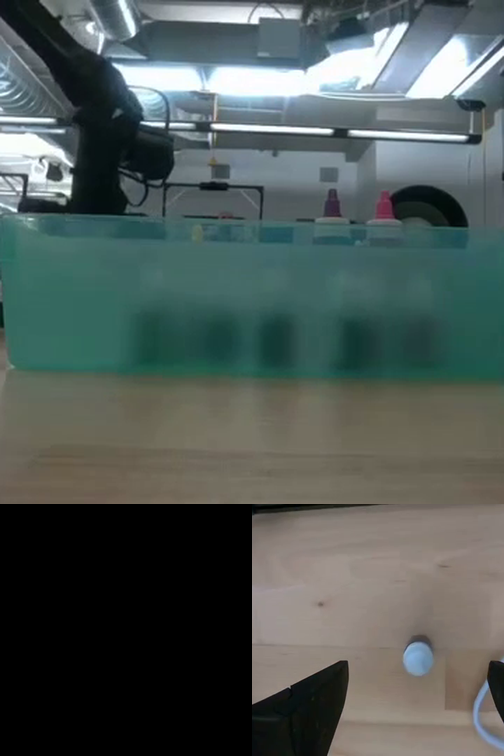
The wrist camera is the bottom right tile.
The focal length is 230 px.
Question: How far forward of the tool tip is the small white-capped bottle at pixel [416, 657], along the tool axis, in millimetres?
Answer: about 23 mm

